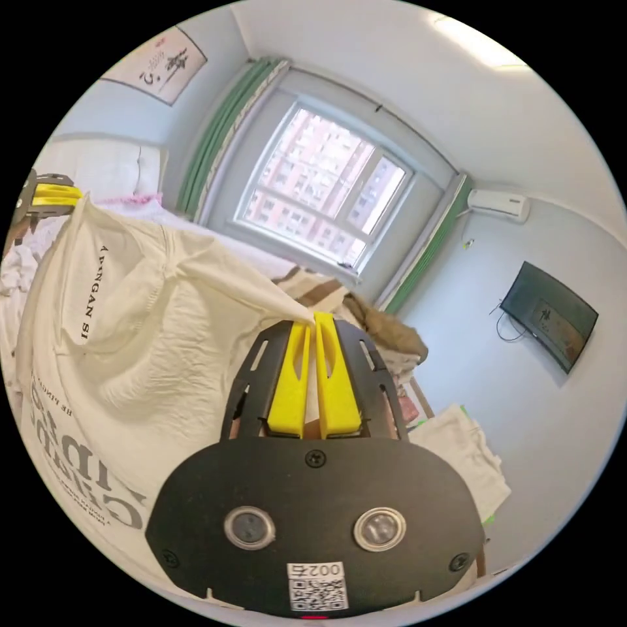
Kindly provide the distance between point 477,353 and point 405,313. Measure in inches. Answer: 53.1 inches
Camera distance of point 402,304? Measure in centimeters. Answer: 283.5 centimeters
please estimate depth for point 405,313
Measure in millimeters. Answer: 2726 millimeters
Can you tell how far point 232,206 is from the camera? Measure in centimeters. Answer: 201.6 centimeters
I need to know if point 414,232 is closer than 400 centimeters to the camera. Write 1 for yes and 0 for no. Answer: 1
